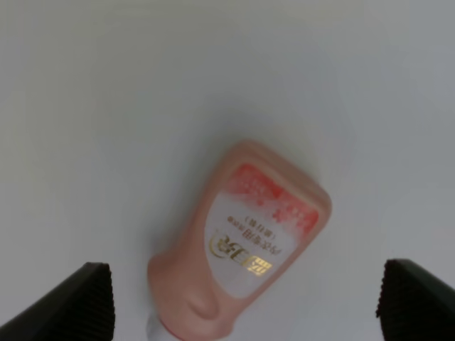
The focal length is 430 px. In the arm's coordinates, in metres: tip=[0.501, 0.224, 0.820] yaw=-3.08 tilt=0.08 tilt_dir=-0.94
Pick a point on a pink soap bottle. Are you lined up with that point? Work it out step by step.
Pink soap bottle: pixel (261, 211)
Spot straight below the gripper: (244, 200)
Error right in the image ~ 0.007 m
Error up in the image ~ -0.005 m
Image right, in the arm's axes = (cos(yaw), sin(yaw)) = (cos(-3.08), sin(-3.08)) = (-0.998, -0.062)
Image up, in the arm's axes = (-sin(yaw), cos(yaw)) = (0.062, -0.998)
Move = error right * image right + error up * image up = 0.007 * (-0.998, -0.062) + (-0.005) * (0.062, -0.998) = (-0.007, 0.005) m
New position = tip + move = (0.501, 0.224) + (-0.007, 0.005) = (0.494, 0.229) m
Distance to move = sqrt((-0.007)**2 + 0.005**2) = 0.009 m
Lined up (within 0.02 m)? 0.009 < 0.02, so yes
